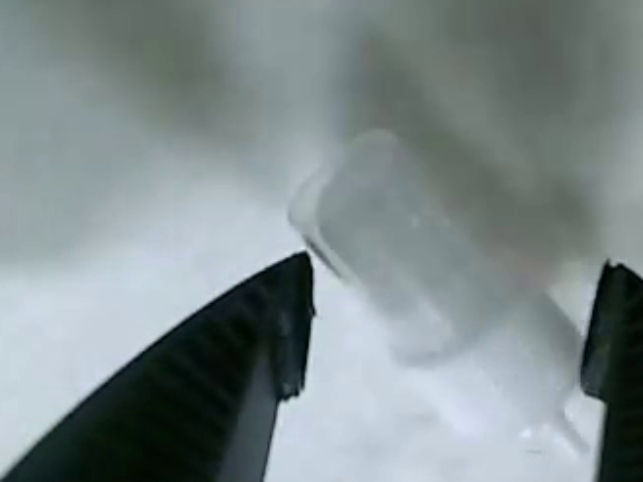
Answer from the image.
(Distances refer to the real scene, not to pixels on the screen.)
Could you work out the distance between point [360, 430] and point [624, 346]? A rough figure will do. They're about 7 centimetres apart.
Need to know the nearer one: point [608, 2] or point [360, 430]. Point [608, 2] is nearer.
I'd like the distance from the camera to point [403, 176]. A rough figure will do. The depth is 13 centimetres.
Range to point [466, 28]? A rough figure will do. Looks like 12 centimetres.
